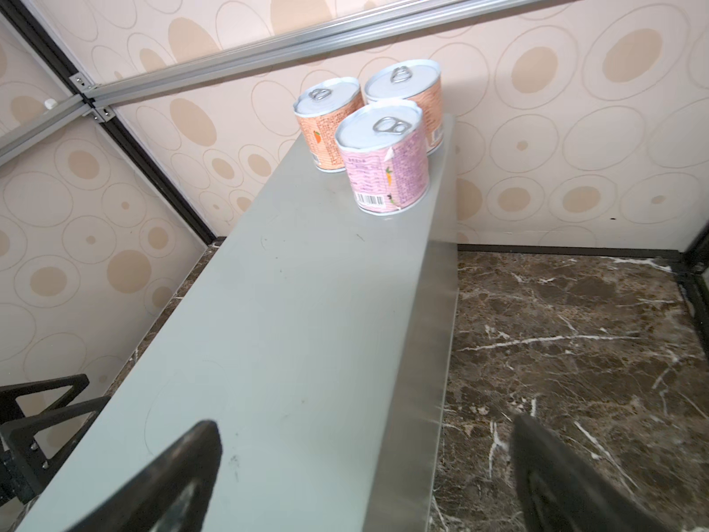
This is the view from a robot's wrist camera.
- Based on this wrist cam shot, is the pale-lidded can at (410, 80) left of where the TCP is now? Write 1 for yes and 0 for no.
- 0
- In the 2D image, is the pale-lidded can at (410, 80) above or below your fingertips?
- Above.
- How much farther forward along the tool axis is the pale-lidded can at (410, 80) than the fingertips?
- 26.6 cm.
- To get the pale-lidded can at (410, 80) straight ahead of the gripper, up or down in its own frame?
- Up.
